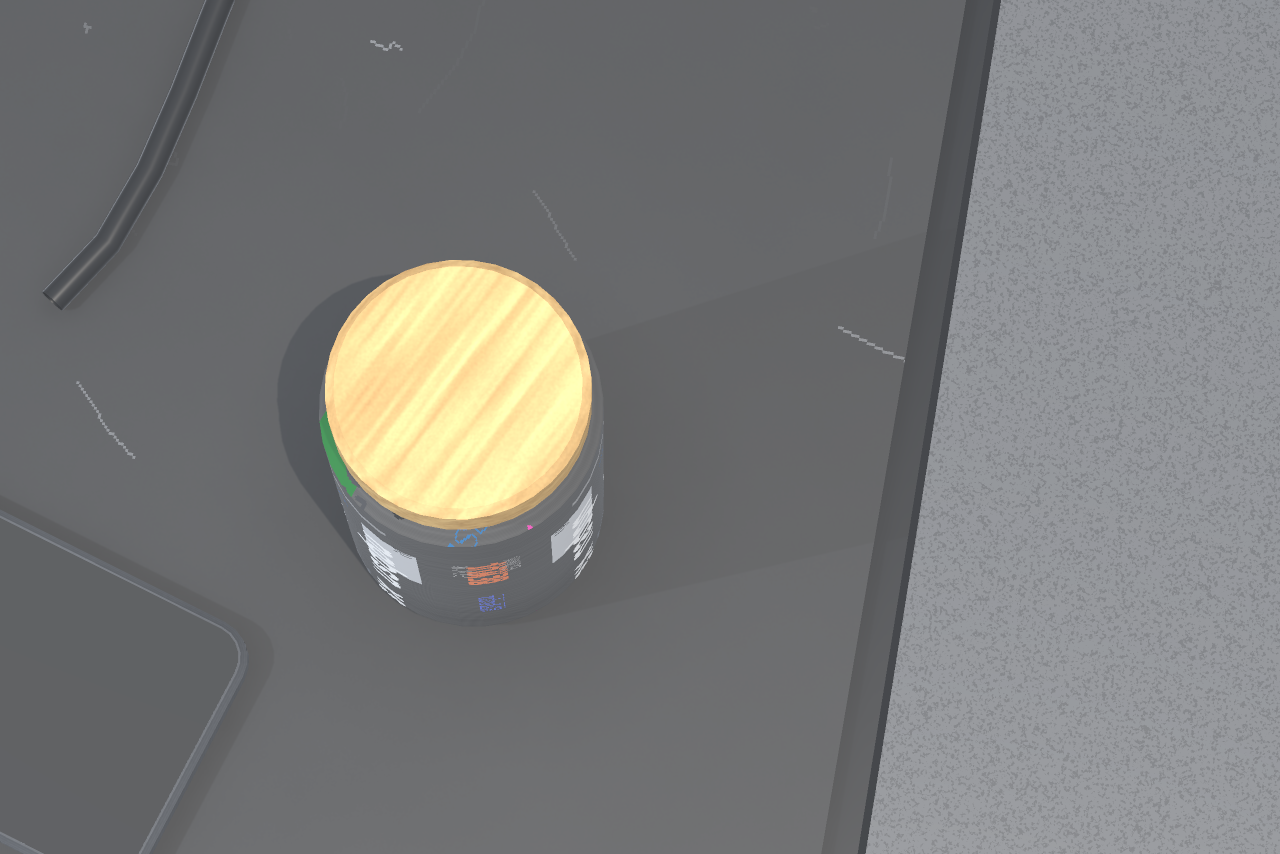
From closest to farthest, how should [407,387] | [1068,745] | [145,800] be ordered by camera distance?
[407,387], [145,800], [1068,745]

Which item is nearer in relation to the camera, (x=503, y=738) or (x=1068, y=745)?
(x=503, y=738)

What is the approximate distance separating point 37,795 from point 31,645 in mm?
37

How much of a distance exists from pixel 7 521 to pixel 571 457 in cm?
18.0

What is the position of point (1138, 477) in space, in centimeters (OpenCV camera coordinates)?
(20.6, 2.1, 166.9)

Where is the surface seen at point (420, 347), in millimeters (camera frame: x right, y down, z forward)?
(-47, -17, 873)

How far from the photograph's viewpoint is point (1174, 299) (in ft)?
5.53

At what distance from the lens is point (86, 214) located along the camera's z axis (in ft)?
3.31

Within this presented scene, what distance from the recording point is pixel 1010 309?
1685 millimetres

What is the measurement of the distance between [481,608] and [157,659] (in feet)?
0.27

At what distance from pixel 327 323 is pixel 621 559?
0.309ft

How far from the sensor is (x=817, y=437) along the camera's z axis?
997mm

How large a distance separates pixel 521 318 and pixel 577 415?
2.5 centimetres

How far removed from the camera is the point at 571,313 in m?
1.00

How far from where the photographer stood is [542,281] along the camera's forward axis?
3.298ft

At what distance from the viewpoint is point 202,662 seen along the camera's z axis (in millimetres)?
975

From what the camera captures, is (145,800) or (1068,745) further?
(1068,745)

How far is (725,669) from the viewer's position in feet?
3.23

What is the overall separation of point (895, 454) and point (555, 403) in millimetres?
153

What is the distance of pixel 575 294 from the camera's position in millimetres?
1005

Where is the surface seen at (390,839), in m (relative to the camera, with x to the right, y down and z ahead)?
(-0.060, 0.100, 0.974)

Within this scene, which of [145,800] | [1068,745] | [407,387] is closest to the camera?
[407,387]
